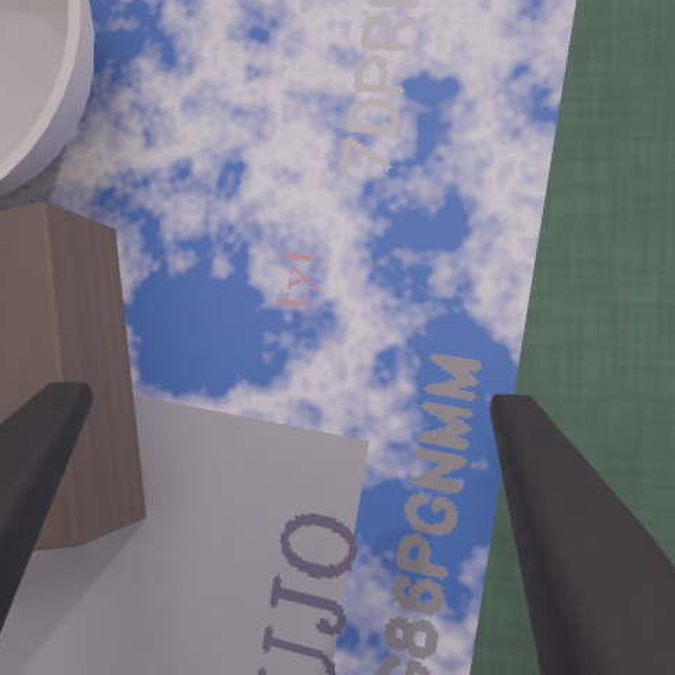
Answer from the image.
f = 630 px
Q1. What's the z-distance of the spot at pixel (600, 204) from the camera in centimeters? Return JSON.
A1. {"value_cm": 15}

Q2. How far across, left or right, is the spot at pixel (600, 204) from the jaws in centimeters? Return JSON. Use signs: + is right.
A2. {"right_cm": 7}

